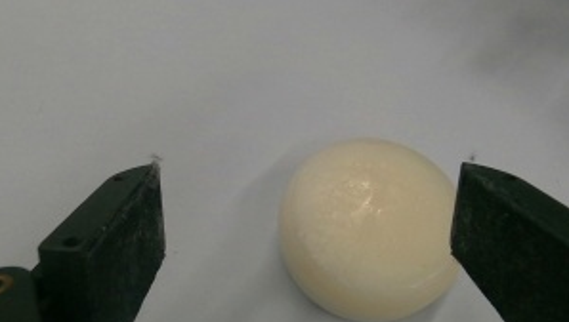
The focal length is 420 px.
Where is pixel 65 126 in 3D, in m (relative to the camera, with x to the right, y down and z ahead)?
(-0.108, -0.017, 0.200)

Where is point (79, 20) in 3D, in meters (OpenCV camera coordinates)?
(-0.125, -0.086, 0.246)

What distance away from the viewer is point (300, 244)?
0.457 feet

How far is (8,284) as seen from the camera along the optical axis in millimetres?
62

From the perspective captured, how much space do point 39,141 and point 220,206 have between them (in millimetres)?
96

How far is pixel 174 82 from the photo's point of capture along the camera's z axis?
8.64 inches

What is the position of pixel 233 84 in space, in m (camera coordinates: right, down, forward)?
(-0.027, -0.041, 0.221)

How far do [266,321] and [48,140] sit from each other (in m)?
0.14

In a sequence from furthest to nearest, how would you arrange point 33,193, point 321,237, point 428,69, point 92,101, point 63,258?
1. point 428,69
2. point 92,101
3. point 33,193
4. point 321,237
5. point 63,258

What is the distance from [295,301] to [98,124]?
0.420 ft

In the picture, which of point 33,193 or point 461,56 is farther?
point 461,56

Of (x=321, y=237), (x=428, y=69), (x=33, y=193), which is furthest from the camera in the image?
(x=428, y=69)

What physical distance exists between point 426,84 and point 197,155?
127 mm

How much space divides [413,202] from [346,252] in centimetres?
3.1

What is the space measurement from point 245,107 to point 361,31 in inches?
3.57

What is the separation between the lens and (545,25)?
0.848 ft

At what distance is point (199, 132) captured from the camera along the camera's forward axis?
20.2 cm

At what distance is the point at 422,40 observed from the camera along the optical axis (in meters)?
0.25

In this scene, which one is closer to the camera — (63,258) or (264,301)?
(63,258)

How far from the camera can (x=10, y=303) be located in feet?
0.19

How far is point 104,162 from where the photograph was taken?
0.621 ft

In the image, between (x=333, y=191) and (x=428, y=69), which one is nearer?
(x=333, y=191)

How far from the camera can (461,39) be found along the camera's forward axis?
24.9cm
